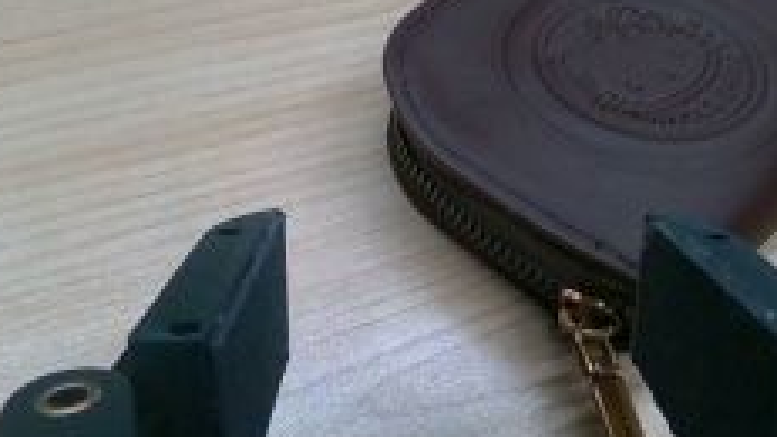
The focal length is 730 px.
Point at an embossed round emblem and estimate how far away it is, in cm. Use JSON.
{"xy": [644, 65], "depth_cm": 15.5}
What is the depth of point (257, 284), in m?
0.086
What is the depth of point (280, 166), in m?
0.168
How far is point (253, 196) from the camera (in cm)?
16.2
